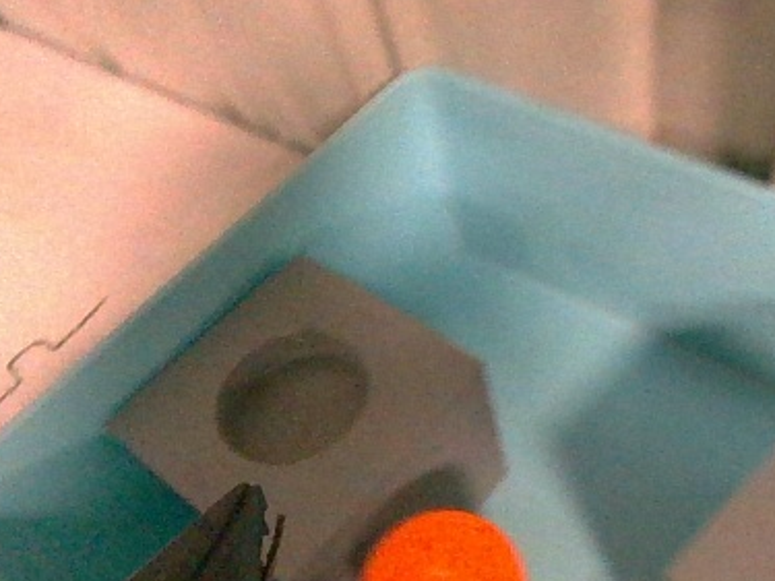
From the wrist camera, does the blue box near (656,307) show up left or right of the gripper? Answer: right
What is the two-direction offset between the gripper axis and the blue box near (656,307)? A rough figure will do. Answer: 5 cm right and 10 cm down
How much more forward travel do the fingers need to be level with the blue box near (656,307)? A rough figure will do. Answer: 21 cm
